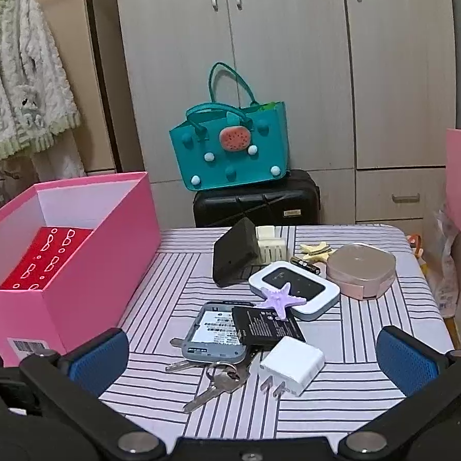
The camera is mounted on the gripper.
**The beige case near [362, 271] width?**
approximately 0.078 m

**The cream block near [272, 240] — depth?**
approximately 0.478 m

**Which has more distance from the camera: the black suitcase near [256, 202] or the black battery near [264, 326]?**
the black suitcase

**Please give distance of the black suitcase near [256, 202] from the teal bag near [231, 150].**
approximately 0.159 m

